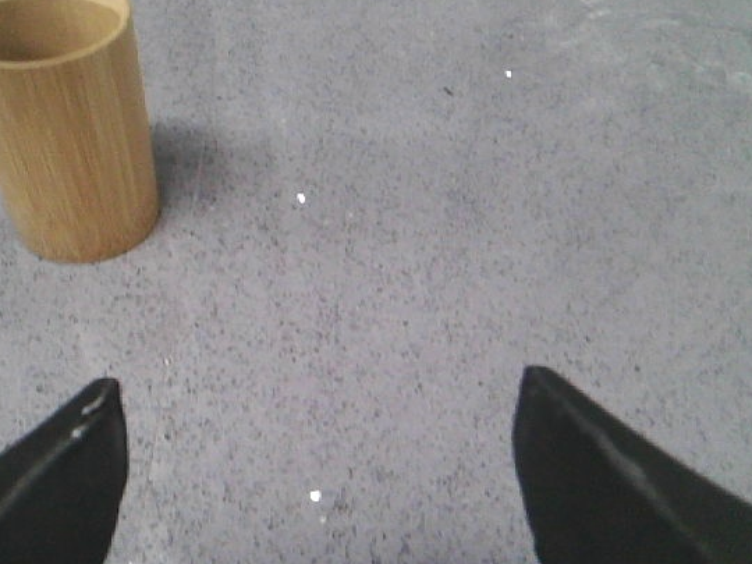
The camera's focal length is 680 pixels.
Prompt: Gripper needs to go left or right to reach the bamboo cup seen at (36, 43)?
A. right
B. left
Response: B. left

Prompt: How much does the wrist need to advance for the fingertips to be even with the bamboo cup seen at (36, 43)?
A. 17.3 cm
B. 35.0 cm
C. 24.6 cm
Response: C. 24.6 cm

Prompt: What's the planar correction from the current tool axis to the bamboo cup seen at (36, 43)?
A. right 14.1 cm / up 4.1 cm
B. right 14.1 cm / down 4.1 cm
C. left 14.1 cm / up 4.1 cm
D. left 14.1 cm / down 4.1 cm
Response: C. left 14.1 cm / up 4.1 cm

